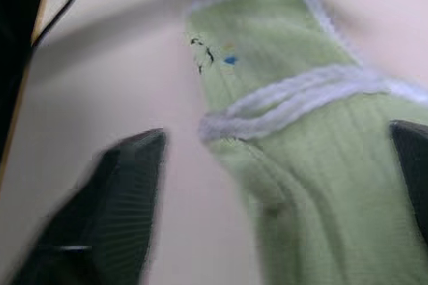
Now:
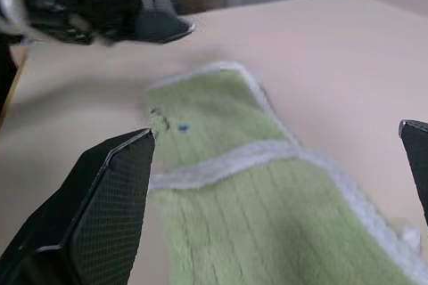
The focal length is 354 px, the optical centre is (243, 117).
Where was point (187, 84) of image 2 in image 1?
[231, 6]
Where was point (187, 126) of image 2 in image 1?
[236, 58]
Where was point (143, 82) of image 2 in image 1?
[180, 7]
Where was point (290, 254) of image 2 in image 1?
[385, 218]
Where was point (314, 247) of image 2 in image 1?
hidden
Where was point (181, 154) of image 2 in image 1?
[234, 91]
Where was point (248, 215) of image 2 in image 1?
[325, 168]
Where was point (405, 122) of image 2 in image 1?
on the gripper
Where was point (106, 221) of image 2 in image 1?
on the gripper
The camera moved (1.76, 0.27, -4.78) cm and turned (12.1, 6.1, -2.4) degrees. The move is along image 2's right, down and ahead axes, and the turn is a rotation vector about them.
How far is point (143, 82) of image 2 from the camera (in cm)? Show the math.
Same point in image 1: (180, 7)
Lens distortion: small
Without the rotation = (180, 7) rotated by (-12.1, -6.1, 2.4) degrees = (147, 80)
Shift in x = 147 - 143 = 4 px, too small to triangulate
Depth ≈ 40.2 cm
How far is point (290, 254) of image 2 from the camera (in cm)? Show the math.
Same point in image 1: (385, 218)
Lens distortion: small
Without the rotation = (385, 218) rotated by (-12.1, -6.1, 2.4) degrees = (347, 305)
Shift in x = 347 - 290 = 57 px
Pixels from centre = 347 - 243 = 104 px
Depth = (focal length × move right - pixels from centre × move ahead) / shift = (354 × 1.76 - 104 × (-4.78)) / 57 = (623.04 - (-497.12)) / 57 = 1120.16 / 57 = 19.7 cm
